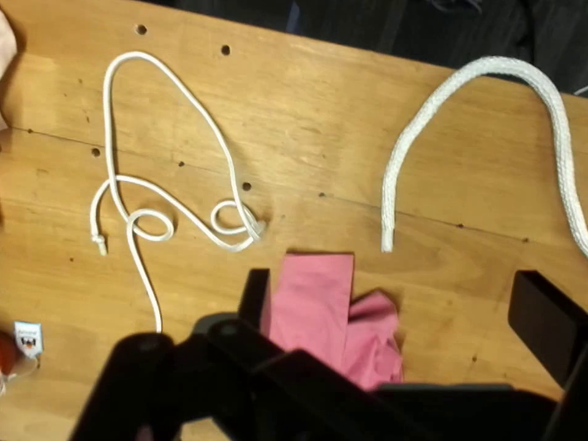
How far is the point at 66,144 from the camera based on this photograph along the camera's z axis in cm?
47.2

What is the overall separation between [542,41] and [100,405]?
1267 millimetres

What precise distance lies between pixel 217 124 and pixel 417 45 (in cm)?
85.1

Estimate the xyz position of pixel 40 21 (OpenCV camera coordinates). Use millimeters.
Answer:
(-239, -187, 432)

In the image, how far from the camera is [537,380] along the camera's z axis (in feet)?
1.67

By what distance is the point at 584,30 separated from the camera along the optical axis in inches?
41.56

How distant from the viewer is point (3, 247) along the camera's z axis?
52.6 cm

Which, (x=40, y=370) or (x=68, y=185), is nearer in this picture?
(x=68, y=185)

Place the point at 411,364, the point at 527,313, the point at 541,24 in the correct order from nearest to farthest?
the point at 527,313
the point at 411,364
the point at 541,24

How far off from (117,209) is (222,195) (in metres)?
0.12

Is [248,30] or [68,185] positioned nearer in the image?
[248,30]

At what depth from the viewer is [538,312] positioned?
14.0cm

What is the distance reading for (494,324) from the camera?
49.0 cm

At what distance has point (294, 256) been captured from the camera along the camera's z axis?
46.9 cm

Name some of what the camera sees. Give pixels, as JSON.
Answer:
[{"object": "thick white rope", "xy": [565, 154]}]

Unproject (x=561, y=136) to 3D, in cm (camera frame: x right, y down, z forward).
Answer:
(24.3, -7.6, 40.2)

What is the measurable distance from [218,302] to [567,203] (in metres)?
0.38

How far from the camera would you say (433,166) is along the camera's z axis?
435mm
